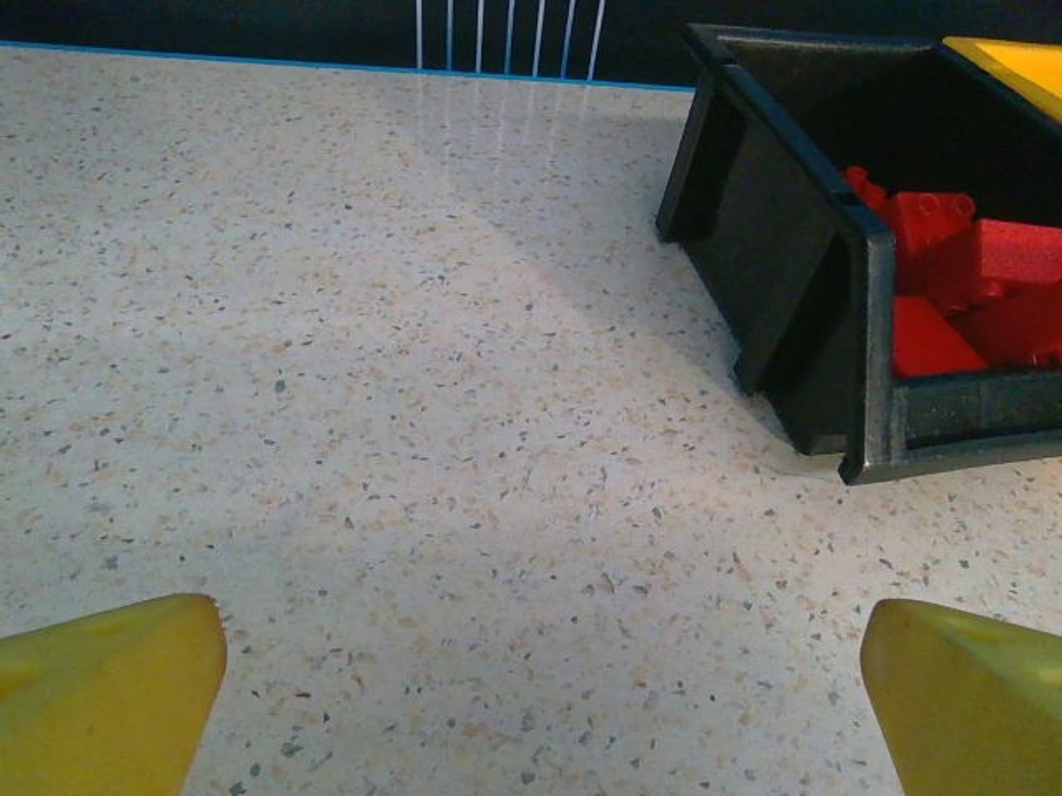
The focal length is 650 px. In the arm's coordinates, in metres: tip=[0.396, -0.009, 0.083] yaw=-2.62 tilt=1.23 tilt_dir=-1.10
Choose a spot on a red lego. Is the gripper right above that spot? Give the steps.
Red lego: at (926, 347)
Going straight down, the gripper lands at: (499, 765)
Error right in the picture: about 0.129 m
Error up in the picture: about 0.116 m
Picture right, in the arm's axes = (cos(yaw), sin(yaw)) = (cos(-2.62), sin(-2.62)) = (-0.867, -0.498)
Picture up, in the arm's axes = (-sin(yaw), cos(yaw)) = (0.498, -0.867)
Move = error right * picture right + error up * picture up = 0.129 * (-0.867, -0.498) + 0.116 * (0.498, -0.867) = (-0.054, -0.165) m
New position = tip + move = (0.396, -0.009) + (-0.054, -0.165) = (0.342, -0.174) m
Length of the move = sqrt((-0.054)^2 + (-0.165)^2) = 0.174 m
Lined up (within 0.02 m)? 0.174 >= 0.02, so no
